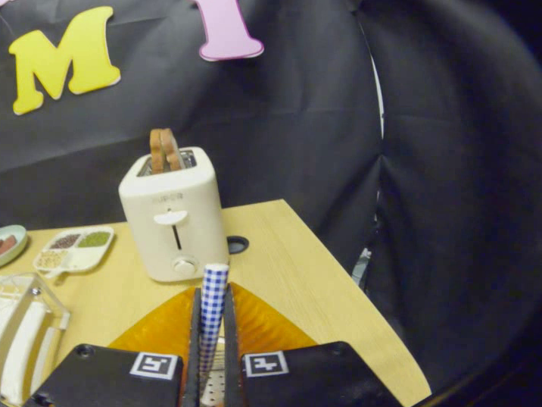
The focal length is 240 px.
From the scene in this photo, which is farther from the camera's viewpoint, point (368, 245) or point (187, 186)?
point (368, 245)

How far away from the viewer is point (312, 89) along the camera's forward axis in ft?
1.905

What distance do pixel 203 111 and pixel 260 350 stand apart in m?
0.572

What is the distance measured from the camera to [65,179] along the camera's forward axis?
0.463 meters

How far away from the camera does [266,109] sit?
57.2 centimetres

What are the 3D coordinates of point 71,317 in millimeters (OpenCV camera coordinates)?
(-257, 192, 213)

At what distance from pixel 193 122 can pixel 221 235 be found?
14.44 inches

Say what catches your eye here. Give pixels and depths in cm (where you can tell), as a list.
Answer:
- orange ribbed plate (267, 326)
- white toaster (174, 221): 25.8 cm
- wooden table (328, 292): 29.5 cm
- spoon (215, 281)

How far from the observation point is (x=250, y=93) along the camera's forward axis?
1.791 ft

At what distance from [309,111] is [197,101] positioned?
0.291 m

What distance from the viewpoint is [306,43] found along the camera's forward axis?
1.728 feet

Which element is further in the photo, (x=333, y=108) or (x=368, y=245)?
(x=368, y=245)

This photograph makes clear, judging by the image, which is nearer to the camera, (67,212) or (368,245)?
(67,212)

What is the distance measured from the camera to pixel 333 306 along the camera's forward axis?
270 mm

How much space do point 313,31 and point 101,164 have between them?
2.354ft

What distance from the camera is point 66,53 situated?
334 mm

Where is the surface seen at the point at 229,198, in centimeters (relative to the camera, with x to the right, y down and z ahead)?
(-10.7, -1.6, 63.2)

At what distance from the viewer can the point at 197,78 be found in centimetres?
49.0
